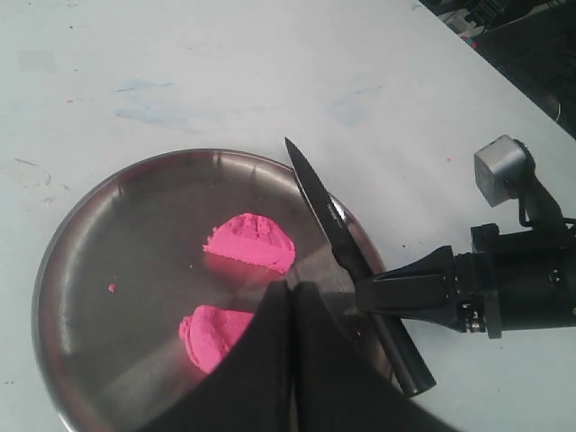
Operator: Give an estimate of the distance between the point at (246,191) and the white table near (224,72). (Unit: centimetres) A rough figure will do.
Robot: 17 cm.
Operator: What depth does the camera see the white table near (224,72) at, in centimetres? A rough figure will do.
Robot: 49 cm.
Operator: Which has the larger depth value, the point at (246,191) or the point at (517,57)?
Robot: The point at (517,57).
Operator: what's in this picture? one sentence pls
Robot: A metal pan with pink dough-like pieces in it sits on a white surface, with a black knife over its rim and a black robot gripper at the right.
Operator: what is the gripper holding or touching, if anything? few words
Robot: a black knife
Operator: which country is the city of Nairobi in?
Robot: Nairobi is in Kenya.
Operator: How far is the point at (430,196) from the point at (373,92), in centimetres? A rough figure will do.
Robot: 16 cm.
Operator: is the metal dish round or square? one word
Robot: Round
